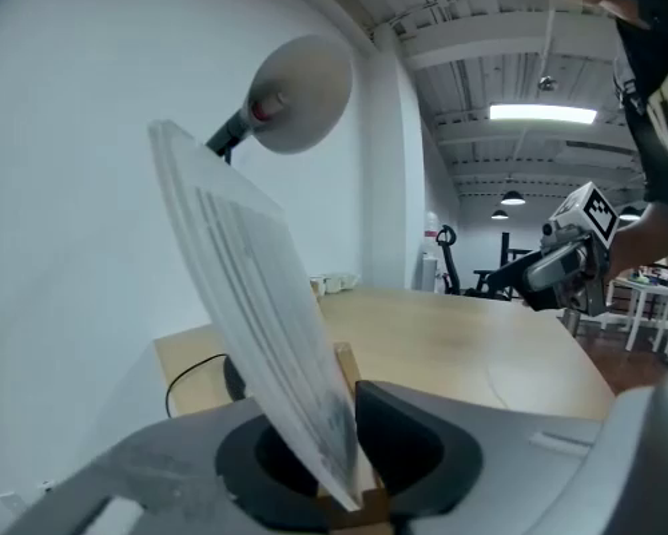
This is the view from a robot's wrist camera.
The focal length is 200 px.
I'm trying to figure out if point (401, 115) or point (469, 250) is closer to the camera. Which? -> That's point (401, 115).
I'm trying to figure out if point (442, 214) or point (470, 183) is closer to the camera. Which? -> That's point (442, 214).
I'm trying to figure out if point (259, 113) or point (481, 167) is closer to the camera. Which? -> That's point (259, 113).
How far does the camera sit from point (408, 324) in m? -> 0.57 m, roughly.
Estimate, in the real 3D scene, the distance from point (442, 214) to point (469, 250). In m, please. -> Around 1.92 m, point to point.
